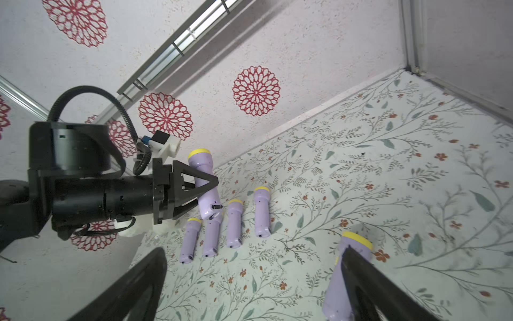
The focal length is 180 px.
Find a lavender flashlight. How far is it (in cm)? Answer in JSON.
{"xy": [262, 193], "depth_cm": 48.3}
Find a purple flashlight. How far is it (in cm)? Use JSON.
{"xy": [200, 156], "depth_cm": 32.9}
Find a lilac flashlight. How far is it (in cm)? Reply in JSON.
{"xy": [193, 226], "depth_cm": 57.3}
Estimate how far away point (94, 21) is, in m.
0.52
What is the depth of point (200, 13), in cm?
42.7
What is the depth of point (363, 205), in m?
0.35
